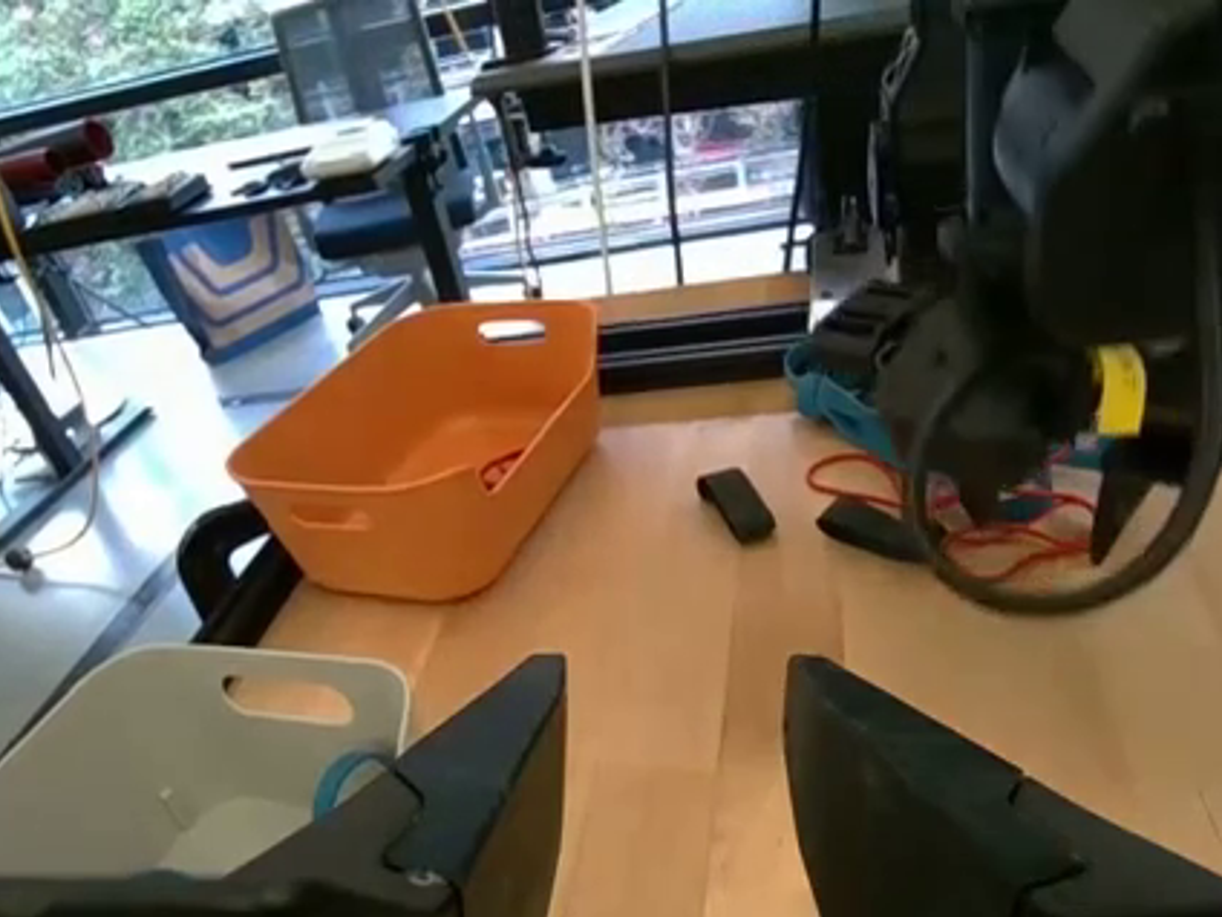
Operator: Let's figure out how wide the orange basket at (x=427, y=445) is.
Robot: 21.3 cm
